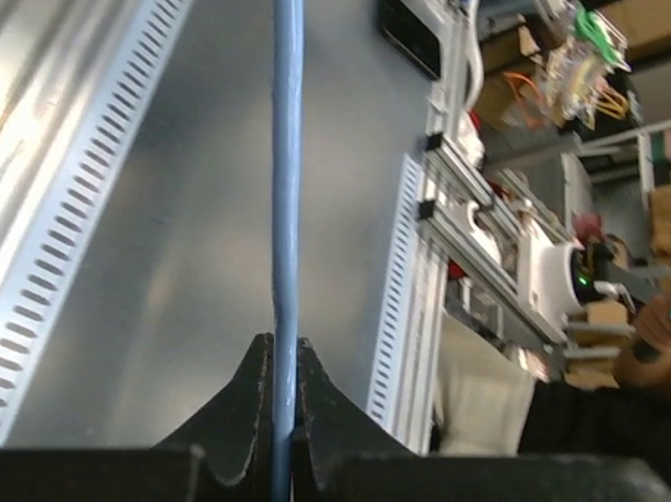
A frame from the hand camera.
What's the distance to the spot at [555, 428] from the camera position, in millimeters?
969mm, roughly.
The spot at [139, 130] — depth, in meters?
0.428m or so.
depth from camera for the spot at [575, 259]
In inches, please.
I'd estimate 35.7in.
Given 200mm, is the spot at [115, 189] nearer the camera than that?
no
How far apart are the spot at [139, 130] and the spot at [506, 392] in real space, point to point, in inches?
roughly 31.9in
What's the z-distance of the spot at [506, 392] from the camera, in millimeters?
It's roughly 1014mm from the lens.
